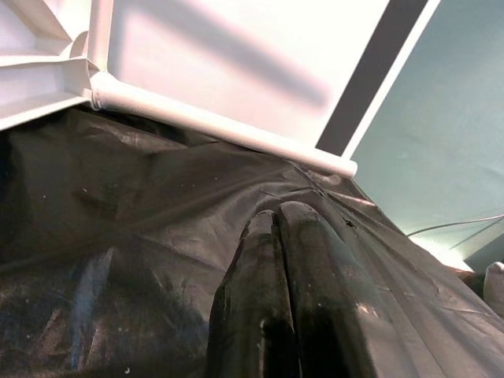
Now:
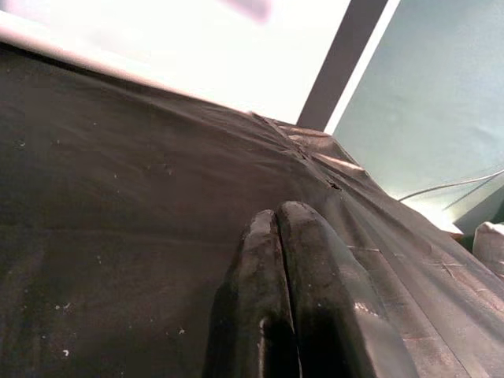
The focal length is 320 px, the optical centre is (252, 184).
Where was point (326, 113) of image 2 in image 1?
[339, 148]
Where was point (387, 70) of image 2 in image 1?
[399, 110]
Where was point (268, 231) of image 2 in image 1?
on the gripper
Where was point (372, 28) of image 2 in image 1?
[386, 71]
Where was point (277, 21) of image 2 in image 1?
[295, 62]
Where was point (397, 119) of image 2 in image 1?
[408, 156]
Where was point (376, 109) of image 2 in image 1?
[388, 146]
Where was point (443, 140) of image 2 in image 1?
[454, 178]
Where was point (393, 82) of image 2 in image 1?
[404, 121]
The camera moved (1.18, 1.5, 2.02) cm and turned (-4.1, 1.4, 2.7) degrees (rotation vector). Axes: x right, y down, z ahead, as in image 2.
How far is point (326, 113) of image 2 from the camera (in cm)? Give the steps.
Same point in image 1: (339, 148)
Lens distortion: small
Without the rotation = (339, 148) rotated by (4.1, -1.4, -2.7) degrees = (329, 121)
Disparity in y = 121 - 113 = 8 px, too small to triangulate
Depth: about 74.3 cm
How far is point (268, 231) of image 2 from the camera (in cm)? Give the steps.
Same point in image 1: it moves with the camera, so can't triangulate
Depth: about 7.8 cm
